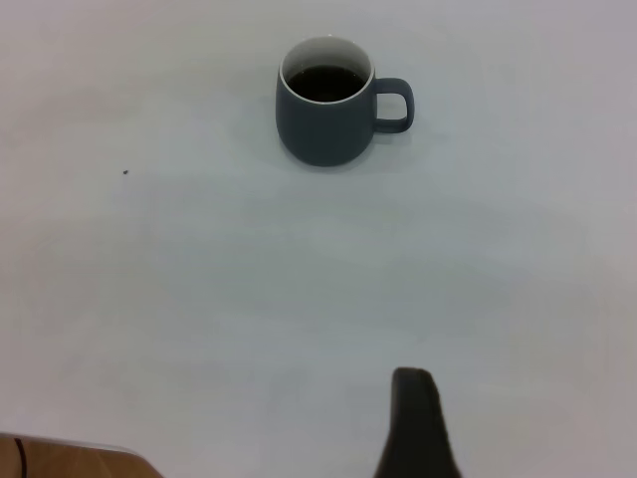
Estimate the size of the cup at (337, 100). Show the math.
True span ≈ 10.8 cm
Edges: (305, 41), (364, 148)
Span in the image = √((364 - 305)² + (148 - 41)²) = 122 px
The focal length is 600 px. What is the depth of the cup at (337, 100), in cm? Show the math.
Distance from the camera = focal length × true span / span in the image = 600 × 10.8 / 122 = 53.1 cm
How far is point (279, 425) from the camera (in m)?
0.45
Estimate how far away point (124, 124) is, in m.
0.58
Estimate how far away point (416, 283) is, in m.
0.51
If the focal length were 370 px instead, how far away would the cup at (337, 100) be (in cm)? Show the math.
Distance from the camera = focal length × true span / span in the image = 370 × 10.8 / 122 = 32.8 cm
